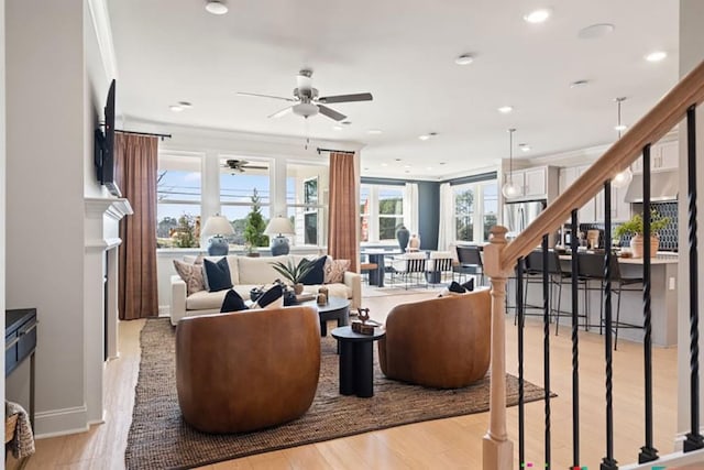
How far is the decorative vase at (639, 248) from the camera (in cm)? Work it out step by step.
Endpoints: (630, 246), (659, 246)
Real size ≈ 31.3 cm
Size in the image = 659 - 630 = 29 px
Focal length ≈ 440 px
Distance from the camera = focal length × real size / size in the image = 440 × 31.3 / 29 = 474.9 cm
